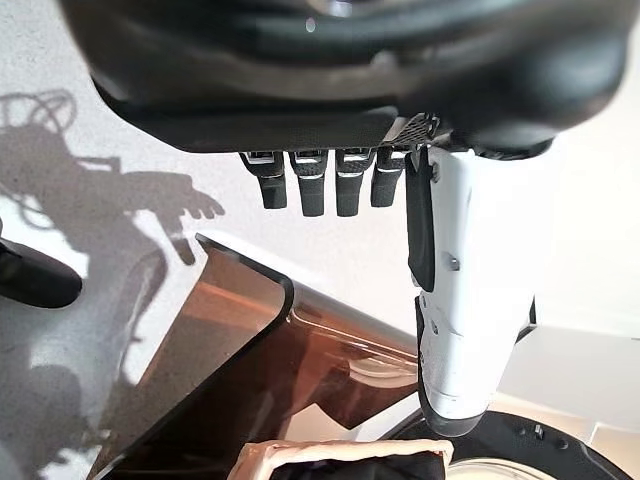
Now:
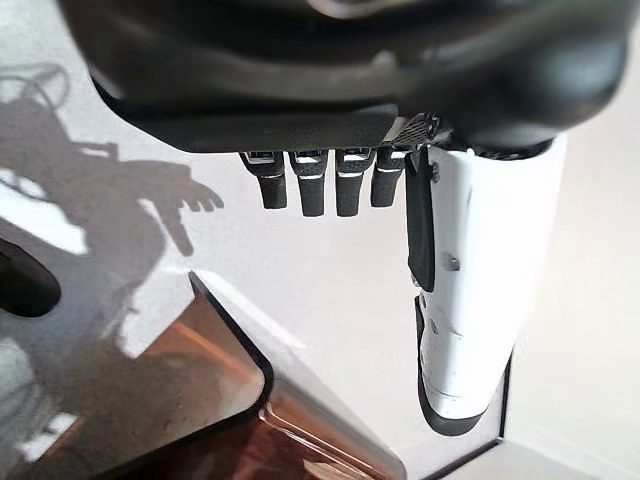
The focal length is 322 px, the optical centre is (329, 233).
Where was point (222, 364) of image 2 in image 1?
[254, 311]
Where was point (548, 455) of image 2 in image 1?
[580, 326]
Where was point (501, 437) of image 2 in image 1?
[534, 323]
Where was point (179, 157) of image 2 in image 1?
hidden
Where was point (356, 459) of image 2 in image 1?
[392, 348]
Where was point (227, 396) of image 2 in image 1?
hidden
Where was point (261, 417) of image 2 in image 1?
[290, 322]
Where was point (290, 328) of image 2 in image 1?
[309, 265]
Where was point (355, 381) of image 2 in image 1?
[383, 300]
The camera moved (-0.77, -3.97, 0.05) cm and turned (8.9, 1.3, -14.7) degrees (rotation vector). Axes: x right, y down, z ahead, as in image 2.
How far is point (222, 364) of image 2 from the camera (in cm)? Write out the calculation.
Same point in image 1: (254, 311)
Lens distortion: small
Corrected for the turn = (254, 311) rotated by (-8.9, -1.3, 14.7) degrees = (218, 342)
Disparity in y = 342 - 364 = -22 px
Pixels from centre = 342 - 233 = 109 px
Depth = (focal length * move down - pixels from centre * move ahead) / disparity = (322 * (-3.97) - 109 * 0.05) / (-22) = (-1278.34 - 5.45) / (-22) = -1283.79 / (-22) = 58.4 cm
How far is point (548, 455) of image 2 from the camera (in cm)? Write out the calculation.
Same point in image 1: (580, 326)
Lens distortion: small
Corrected for the turn = (580, 326) rotated by (-8.9, -1.3, 14.7) degrees = (547, 446)
Disparity in y = 446 - 455 = -9 px, too small to triangulate
Depth by eye ≈ 129.5 cm
